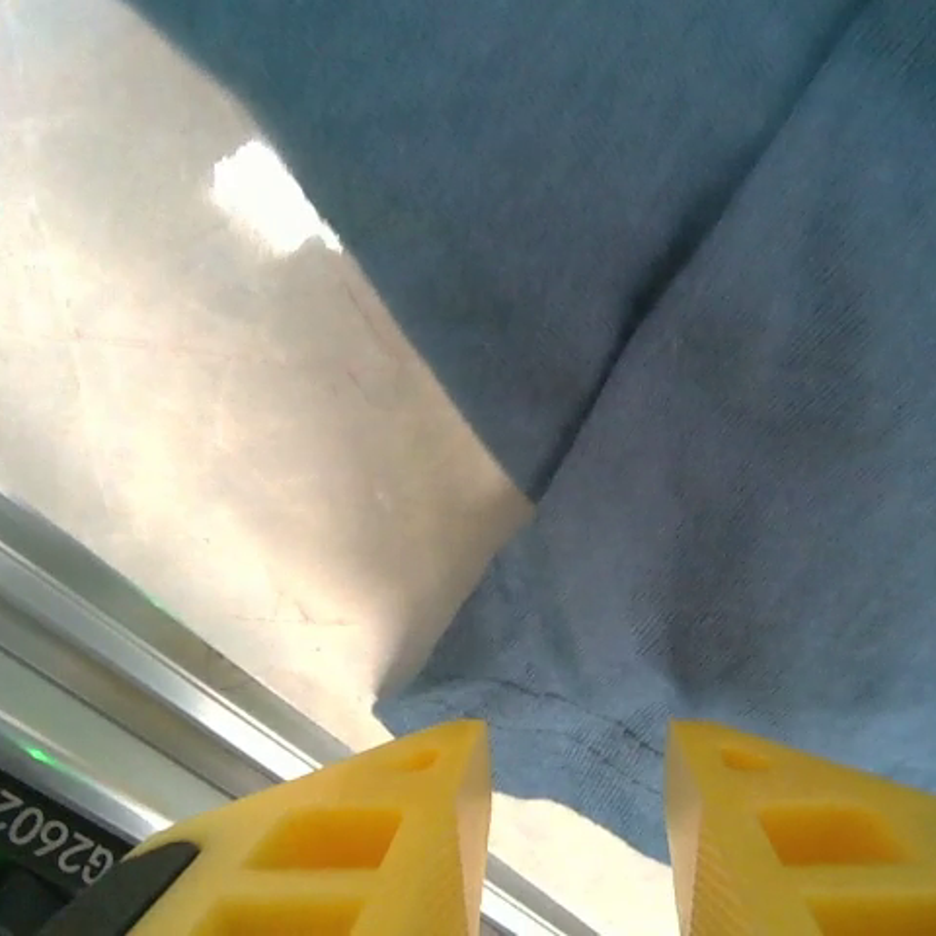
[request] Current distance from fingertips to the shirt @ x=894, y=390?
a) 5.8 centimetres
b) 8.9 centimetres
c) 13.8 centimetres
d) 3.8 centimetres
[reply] a
